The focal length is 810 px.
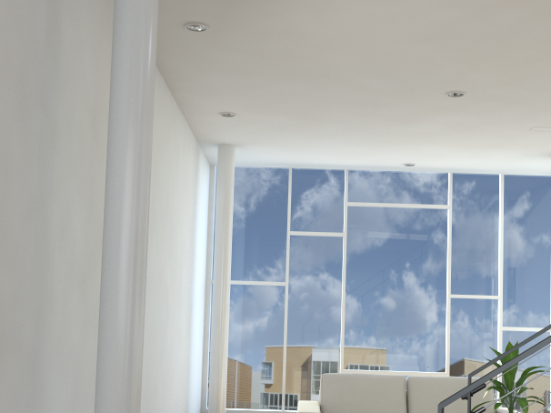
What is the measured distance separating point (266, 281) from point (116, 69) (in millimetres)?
5175

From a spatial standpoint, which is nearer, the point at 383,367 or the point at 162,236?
the point at 162,236

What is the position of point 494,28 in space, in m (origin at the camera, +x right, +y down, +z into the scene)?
(1.06, -0.86, 3.95)

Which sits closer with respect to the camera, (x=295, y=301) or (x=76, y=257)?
(x=76, y=257)

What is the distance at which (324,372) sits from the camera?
25.0 feet

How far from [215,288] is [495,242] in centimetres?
286

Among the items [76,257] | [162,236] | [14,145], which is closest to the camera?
[14,145]

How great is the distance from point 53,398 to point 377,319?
5.19 metres

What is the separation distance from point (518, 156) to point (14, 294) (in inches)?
212

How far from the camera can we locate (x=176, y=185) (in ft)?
18.6

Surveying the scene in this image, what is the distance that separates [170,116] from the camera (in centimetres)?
530

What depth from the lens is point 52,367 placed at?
278 centimetres

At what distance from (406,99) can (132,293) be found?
312 centimetres

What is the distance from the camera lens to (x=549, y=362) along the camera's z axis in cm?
759

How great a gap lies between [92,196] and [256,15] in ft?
4.05

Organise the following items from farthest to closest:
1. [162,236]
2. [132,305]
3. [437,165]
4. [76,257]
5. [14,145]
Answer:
1. [437,165]
2. [162,236]
3. [76,257]
4. [132,305]
5. [14,145]

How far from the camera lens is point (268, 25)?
4021 millimetres

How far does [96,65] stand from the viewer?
3.34m

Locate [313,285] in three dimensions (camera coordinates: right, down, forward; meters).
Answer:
(0.36, 0.76, 7.72)

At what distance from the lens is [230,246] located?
676 cm

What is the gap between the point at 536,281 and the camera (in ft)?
25.2

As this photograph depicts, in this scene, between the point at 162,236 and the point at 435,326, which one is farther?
the point at 435,326

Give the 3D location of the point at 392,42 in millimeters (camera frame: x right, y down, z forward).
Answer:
(602, -842, 4194)
